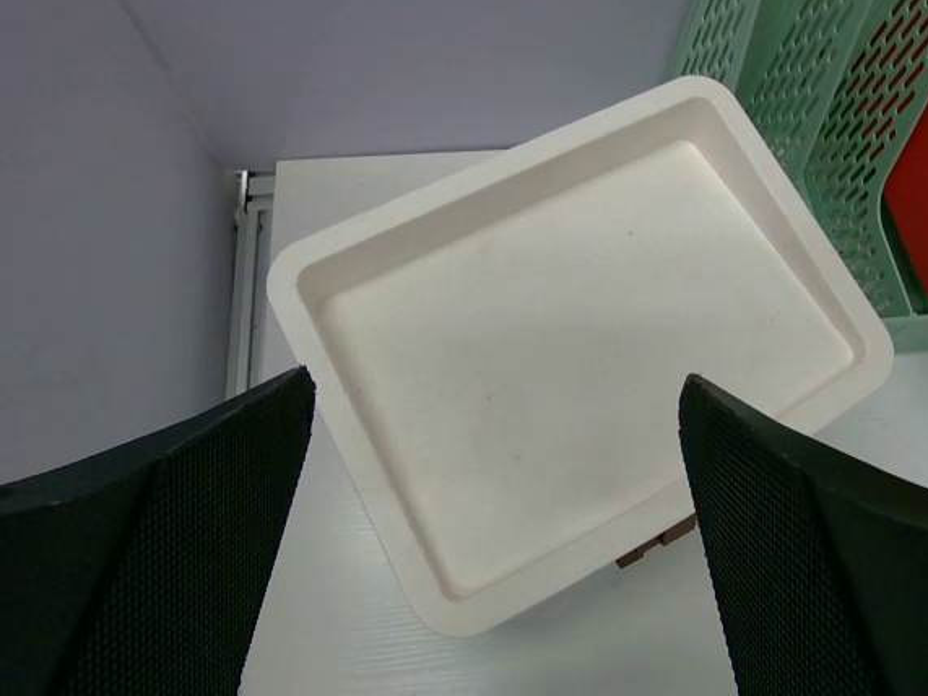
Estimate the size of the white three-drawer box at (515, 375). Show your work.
Physical size ≈ 27.0 cm
Edges: (344, 458), (821, 229)
Apparent size = √((821 − 344)² + (458 − 229)²) = 529 px
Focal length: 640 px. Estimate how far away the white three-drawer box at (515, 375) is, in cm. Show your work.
Distance = focal length × physical size / apparent size = 640 × 27.0 / 529 = 32.7 cm
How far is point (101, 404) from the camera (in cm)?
40.0
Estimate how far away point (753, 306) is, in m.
0.343
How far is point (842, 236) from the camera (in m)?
0.614
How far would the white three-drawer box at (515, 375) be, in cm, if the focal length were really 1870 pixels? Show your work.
Distance = focal length × physical size / apparent size = 1870 × 27.0 / 529 = 95.4 cm
